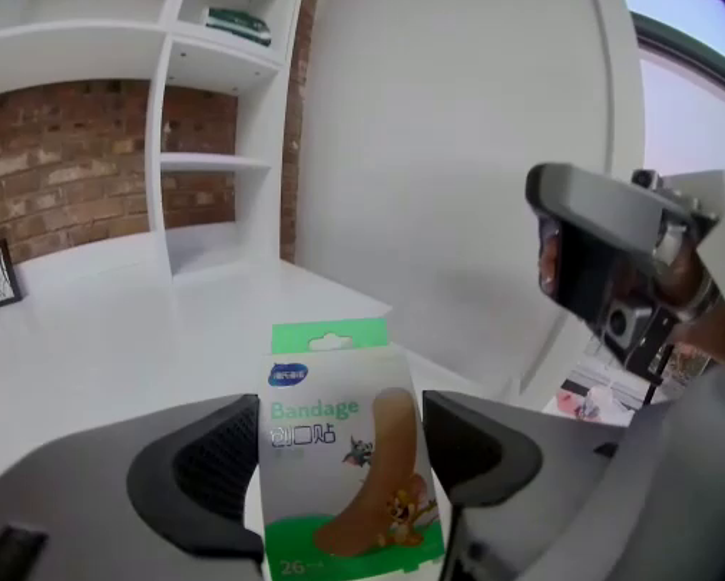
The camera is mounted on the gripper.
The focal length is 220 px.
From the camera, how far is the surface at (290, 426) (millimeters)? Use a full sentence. In this image, the depth of the surface at (290, 426) is roughly 73 millimeters.
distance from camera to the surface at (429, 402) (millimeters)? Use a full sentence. The surface at (429, 402) sits 83 millimeters from the camera.
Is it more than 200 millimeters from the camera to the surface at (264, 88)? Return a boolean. True
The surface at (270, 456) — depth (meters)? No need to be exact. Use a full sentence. Relative to the camera, the surface at (270, 456) sits at a depth of 0.07 meters.
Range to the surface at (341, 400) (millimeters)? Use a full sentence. The estimated depth of the surface at (341, 400) from the camera is 81 millimeters.
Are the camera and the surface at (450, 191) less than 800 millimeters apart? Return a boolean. True
